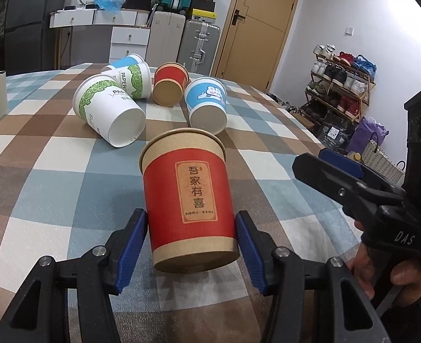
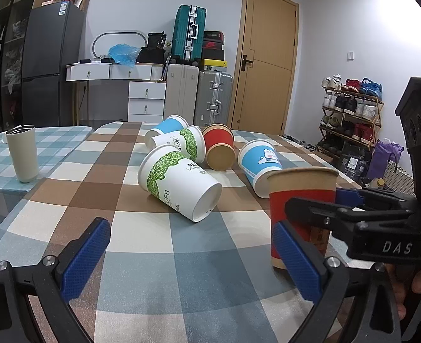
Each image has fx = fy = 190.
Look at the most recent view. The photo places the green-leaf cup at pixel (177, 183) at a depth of twenty-two centimetres.
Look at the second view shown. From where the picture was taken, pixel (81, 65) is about one hundred forty centimetres away.
